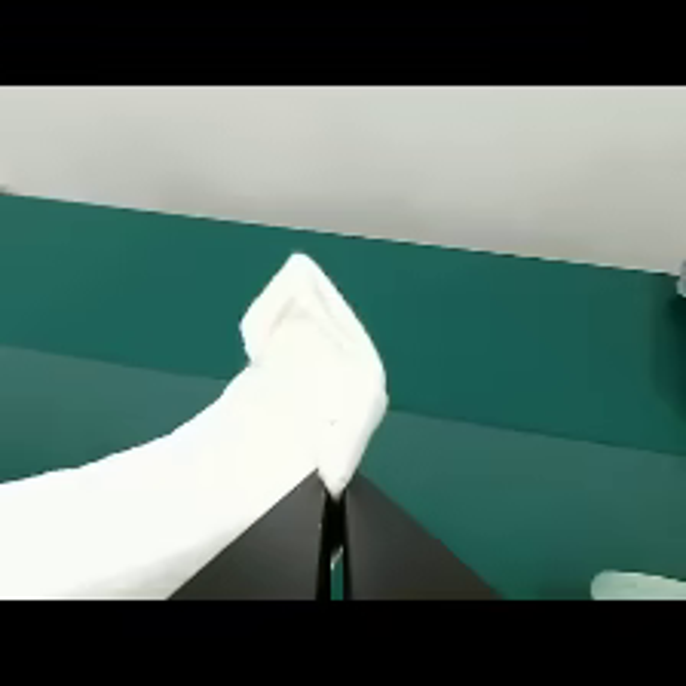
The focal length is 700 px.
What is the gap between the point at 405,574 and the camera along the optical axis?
0.375 ft

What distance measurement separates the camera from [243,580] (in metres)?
0.11

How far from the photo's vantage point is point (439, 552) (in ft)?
0.40

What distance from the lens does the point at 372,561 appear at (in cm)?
12.0

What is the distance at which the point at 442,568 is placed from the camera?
11.6 centimetres

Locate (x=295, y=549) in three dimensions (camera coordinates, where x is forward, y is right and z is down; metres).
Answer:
(0.121, 0.000, 0.029)

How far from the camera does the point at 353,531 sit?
13.2 centimetres

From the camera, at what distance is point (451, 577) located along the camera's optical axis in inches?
4.45

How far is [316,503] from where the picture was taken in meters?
0.14

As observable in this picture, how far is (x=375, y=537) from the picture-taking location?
128mm
